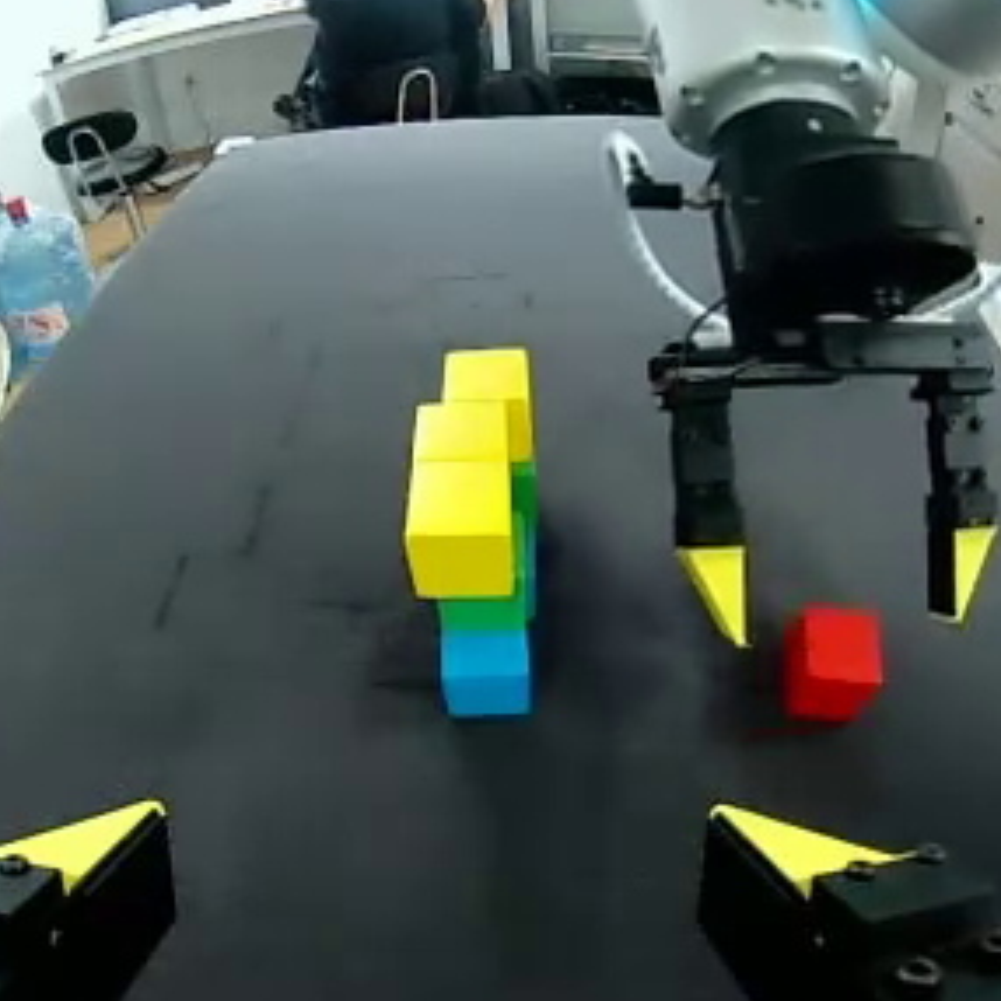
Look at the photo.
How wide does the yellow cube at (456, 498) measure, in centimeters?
3.1

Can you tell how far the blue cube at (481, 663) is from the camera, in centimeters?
25.1

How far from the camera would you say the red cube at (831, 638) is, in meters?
0.239

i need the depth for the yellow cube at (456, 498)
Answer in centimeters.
22.2

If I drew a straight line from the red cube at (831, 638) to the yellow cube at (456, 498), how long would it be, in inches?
5.8

